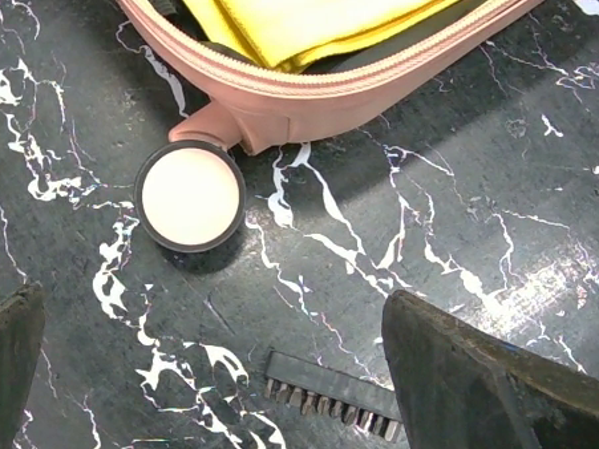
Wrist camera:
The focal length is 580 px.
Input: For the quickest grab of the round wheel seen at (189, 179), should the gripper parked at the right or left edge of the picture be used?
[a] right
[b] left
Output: b
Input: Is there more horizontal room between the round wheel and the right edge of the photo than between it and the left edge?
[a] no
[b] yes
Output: b
